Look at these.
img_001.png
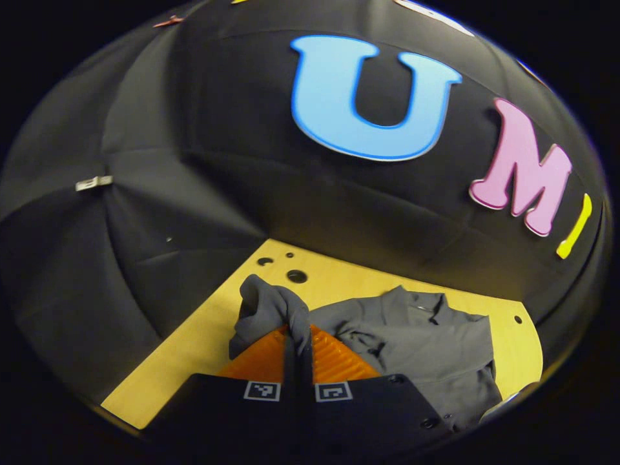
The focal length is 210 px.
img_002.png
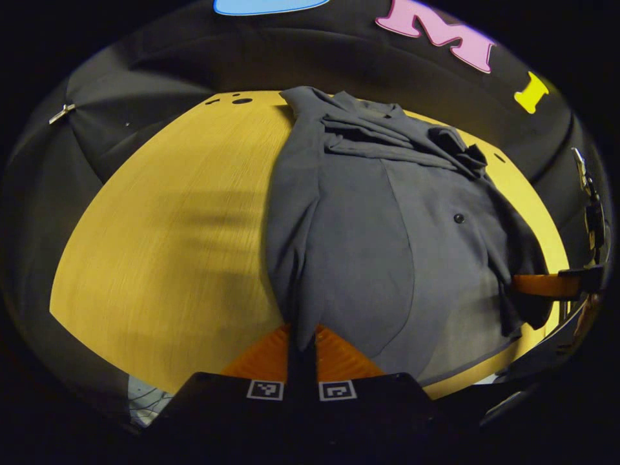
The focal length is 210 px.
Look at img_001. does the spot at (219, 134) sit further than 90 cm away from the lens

no

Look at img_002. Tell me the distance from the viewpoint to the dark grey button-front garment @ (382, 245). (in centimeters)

18.0 cm or so.

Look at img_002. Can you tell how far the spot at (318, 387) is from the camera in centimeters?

6.2 cm.

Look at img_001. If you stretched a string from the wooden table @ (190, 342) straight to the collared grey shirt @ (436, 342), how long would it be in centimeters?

About 50.1 cm.

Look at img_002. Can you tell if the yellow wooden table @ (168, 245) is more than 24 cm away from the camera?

no

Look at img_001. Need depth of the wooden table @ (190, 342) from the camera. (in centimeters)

Close to 26.4 cm.

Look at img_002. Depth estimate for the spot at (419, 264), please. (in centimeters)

It's 17.0 cm away.

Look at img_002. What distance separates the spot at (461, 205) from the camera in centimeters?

22.4 cm.

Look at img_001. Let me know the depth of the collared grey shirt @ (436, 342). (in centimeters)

It's 33.8 cm away.

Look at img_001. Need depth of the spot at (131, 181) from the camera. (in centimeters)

The camera is 36.6 cm from the spot at (131, 181).

